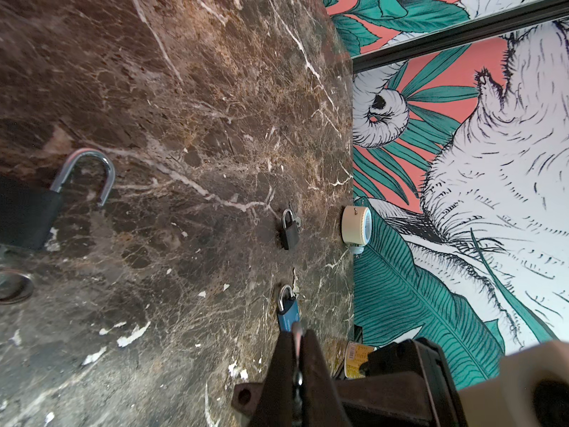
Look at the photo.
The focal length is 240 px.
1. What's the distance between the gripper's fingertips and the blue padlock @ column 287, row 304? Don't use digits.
twenty-four centimetres
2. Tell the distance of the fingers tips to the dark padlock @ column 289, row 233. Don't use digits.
twenty-three centimetres
